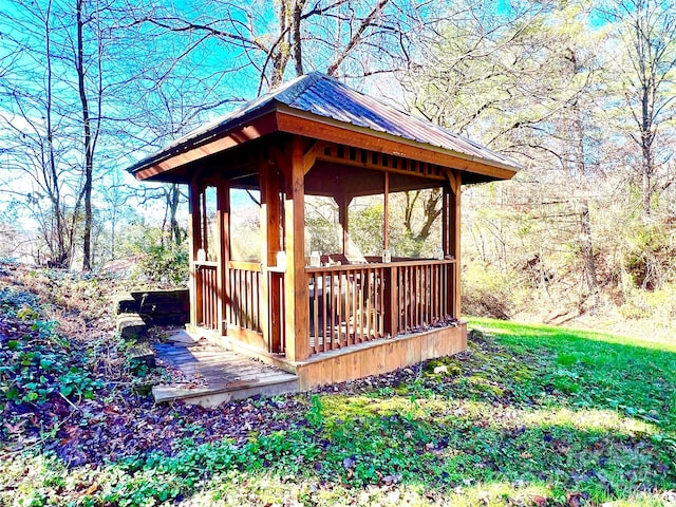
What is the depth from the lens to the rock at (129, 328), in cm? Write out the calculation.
Opposite edges: (115, 326), (146, 326)
True size across the view ≈ 32.6 cm
Size in pixels = 146 - 115 = 31 px
Focal length ≈ 390 px
Distance = focal length * true size / size in pixels = 390 * 32.6 / 31 = 410.1 cm
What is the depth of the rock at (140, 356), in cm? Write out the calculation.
Opposite edges: (129, 355), (155, 355)
True size across the view ≈ 24.0 cm
Size in pixels = 155 - 129 = 26 px
Distance = focal length * true size / size in pixels = 390 * 24.0 / 26 = 360.0 cm
